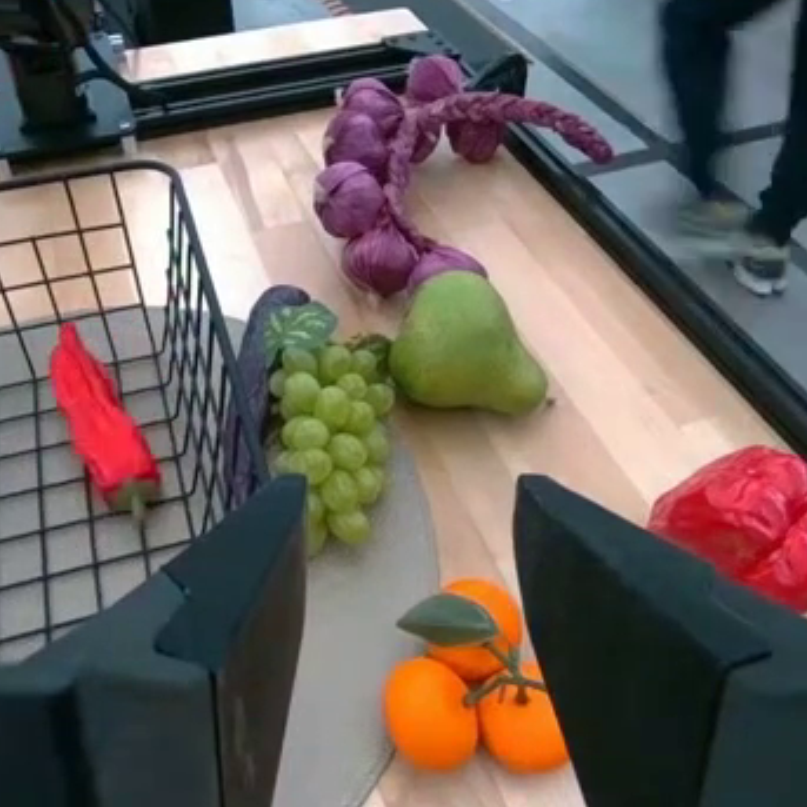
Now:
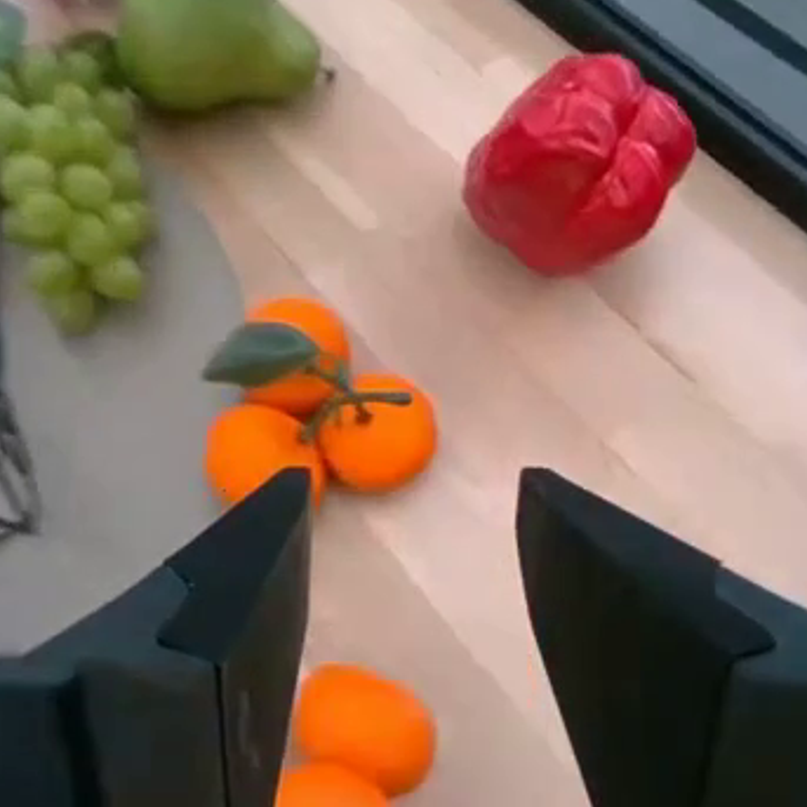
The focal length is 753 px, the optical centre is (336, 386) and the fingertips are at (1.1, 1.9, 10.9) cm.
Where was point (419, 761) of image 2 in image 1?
out of view
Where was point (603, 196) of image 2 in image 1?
[769, 569]
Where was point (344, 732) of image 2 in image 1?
out of view
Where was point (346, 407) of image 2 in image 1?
[510, 686]
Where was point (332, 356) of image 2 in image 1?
[508, 640]
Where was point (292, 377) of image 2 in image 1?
[471, 647]
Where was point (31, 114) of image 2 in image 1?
[324, 390]
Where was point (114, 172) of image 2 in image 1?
[368, 444]
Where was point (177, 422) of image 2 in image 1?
[364, 652]
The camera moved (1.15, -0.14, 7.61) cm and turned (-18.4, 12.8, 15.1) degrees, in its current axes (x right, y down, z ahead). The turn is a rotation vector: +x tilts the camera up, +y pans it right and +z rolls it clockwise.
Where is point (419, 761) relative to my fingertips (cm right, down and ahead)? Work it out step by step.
Same point in image 1: out of view, so can't triangulate
Depth by eye ≈ 22.0 cm
Right of the camera ≈ 2.5 cm
Down from the camera ≈ 11.1 cm
From the fingertips = (right, down, depth) - fingertips = (2.5, 11.1, 22.0) - (1.1, 1.9, 10.9) = (1.4, 9.2, 11.1) cm
Between the fingers? no
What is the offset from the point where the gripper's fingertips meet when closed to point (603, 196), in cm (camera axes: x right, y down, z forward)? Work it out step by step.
Same point in image 1: (769, 569)
Lens distortion: small, but there's too little parallax to triangulate reliably
Depth by eye ≈ 26.5 cm
Right of the camera = (x - centre x) × depth / focal length = (603 - 336) × 26.5 / 753 = 9.4 cm
Down from the camera = (y - centre y) × depth / focal length = (196 - 386) × 26.5 / 753 = -6.7 cm
From the fingertips = (right, down, depth) - fingertips = (9.4, -6.7, 26.5) - (1.1, 1.9, 10.9) = (8.3, -8.6, 15.6) cm
Between the fingers? no
